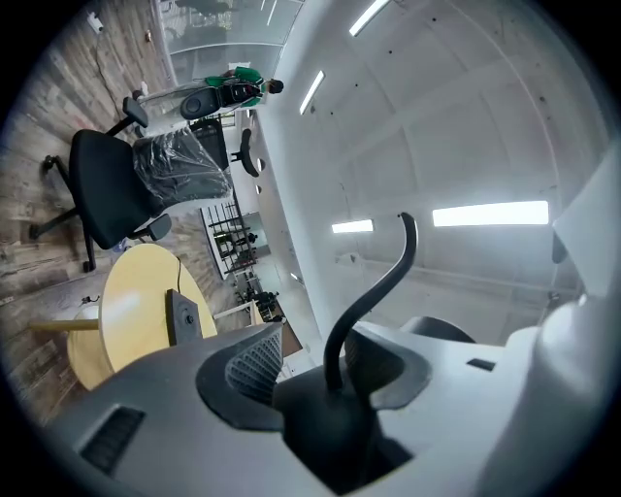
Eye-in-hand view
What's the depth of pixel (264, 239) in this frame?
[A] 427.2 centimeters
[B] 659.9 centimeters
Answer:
B
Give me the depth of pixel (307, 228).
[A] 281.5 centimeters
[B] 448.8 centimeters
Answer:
B
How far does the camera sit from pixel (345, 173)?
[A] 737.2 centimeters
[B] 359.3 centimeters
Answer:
B
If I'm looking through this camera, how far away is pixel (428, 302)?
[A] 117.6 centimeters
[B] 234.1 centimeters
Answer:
B
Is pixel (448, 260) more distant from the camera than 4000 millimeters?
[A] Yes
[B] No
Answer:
B
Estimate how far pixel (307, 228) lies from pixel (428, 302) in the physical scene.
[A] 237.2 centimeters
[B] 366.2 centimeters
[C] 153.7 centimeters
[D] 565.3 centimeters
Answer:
B
